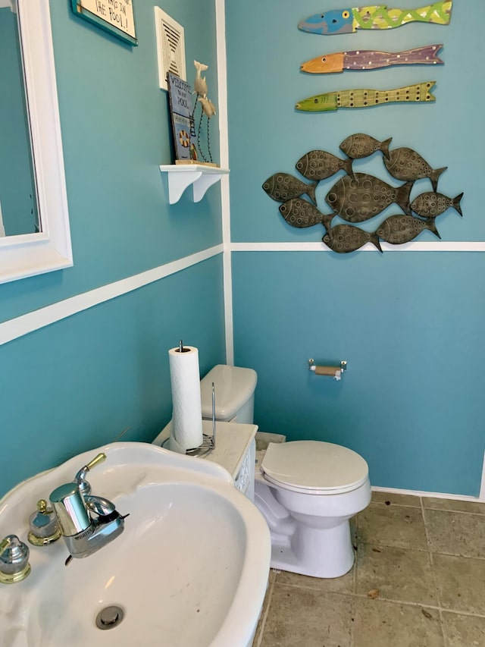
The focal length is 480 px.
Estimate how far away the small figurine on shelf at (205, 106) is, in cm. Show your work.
Edge pixels: (205, 64), (203, 162)
Actual size: about 33.9 cm
Apparent size = sqrt((205 - 203)^2 + (162 - 64)^2) = 98 px
Depth = focal length * actual size / apparent size = 480 * 33.9 / 98 = 166.0 cm
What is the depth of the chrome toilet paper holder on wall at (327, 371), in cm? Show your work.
Edge pixels: (308, 368), (346, 369)
Actual size: about 17.8 cm
Apparent size = sqrt((346 - 308)^2 + (369 - 368)^2) = 38 px
Depth = focal length * actual size / apparent size = 480 * 17.8 / 38 = 224.8 cm
